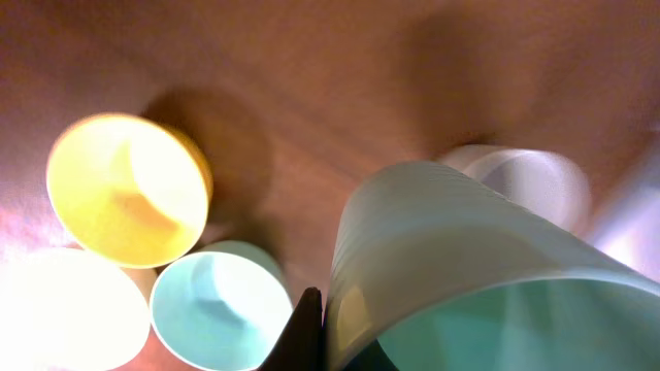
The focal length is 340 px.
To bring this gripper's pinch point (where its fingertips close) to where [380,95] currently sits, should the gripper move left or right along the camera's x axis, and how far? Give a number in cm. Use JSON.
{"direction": "right", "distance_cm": 3.8}

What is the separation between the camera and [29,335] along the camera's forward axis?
1.086ft

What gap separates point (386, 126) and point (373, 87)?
0.032 meters

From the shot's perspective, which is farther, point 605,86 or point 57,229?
point 57,229

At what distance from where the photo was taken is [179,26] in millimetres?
245

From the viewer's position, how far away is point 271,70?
25.4cm

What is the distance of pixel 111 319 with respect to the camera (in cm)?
31.7

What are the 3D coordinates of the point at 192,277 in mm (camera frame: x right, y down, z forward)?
(-127, 83, 304)

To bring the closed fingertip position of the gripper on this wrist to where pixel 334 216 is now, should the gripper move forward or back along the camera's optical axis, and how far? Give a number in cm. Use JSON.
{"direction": "forward", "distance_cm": 19.4}

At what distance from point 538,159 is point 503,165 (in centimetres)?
3.3

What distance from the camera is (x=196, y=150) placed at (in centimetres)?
26.0

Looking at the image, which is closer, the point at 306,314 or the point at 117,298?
the point at 306,314

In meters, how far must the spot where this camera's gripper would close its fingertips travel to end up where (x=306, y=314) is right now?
0.021

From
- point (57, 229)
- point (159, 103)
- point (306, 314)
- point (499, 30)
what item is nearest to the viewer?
point (306, 314)

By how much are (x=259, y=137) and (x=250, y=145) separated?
0.034 ft

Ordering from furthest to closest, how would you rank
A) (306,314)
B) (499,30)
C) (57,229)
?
(57,229) > (499,30) > (306,314)

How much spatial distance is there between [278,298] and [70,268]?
0.196 meters

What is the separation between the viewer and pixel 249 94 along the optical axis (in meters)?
0.259

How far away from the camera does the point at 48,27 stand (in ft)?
0.810

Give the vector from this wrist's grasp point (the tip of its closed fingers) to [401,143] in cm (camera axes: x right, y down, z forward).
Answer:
(5.7, -6.8, 17.4)

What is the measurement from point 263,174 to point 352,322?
221 millimetres

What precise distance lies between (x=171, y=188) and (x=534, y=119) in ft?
0.986

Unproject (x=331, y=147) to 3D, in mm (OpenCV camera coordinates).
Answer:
(0, -31, 271)

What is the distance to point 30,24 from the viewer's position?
0.247 metres

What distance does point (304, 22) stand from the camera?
24.3cm

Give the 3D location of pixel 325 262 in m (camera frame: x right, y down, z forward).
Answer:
(-0.006, 0.069, 0.303)
